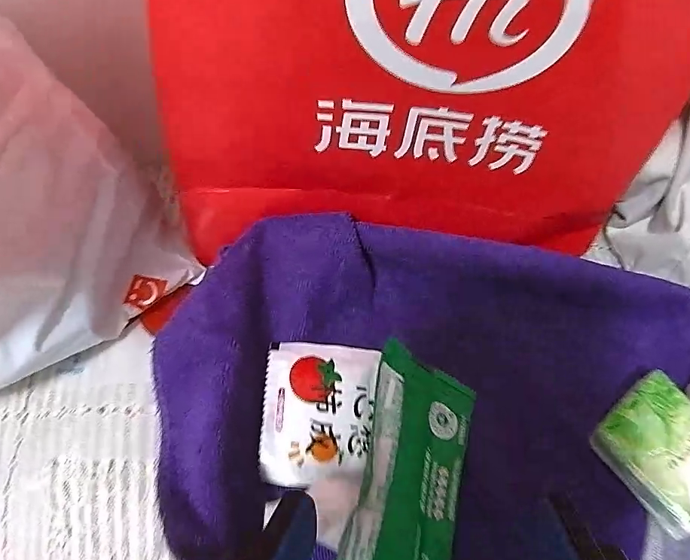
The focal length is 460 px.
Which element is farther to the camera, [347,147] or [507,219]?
[507,219]

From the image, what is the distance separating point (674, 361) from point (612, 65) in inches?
7.35

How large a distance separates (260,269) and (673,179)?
0.810 feet

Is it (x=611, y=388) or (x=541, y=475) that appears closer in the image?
(x=541, y=475)

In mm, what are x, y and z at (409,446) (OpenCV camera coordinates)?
(25, 66, 173)

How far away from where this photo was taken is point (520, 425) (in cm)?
20.0

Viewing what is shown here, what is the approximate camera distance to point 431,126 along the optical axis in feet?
0.599

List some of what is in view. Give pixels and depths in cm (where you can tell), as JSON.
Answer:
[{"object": "red paper bag", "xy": [435, 41], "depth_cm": 15.1}, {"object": "green sachet", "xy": [404, 507], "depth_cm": 15.5}, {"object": "white tomato-print packet", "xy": [306, 417], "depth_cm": 18.5}, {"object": "tablecloth", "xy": [20, 537]}, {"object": "purple towel", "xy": [510, 327], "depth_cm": 23.4}, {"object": "green tissue pack", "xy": [668, 455], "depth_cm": 16.1}]

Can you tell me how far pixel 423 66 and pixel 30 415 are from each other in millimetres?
233

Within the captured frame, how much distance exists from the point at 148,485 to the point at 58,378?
0.255ft

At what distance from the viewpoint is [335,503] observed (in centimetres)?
16.3

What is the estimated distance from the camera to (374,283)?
232 mm

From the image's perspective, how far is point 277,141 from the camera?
190mm

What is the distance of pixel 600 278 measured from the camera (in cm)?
22.9

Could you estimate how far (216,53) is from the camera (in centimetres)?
15.5

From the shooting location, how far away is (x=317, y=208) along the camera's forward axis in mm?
220

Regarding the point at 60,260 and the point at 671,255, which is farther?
the point at 671,255

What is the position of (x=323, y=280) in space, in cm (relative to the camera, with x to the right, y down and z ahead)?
(-1.0, 0.0, 21.5)
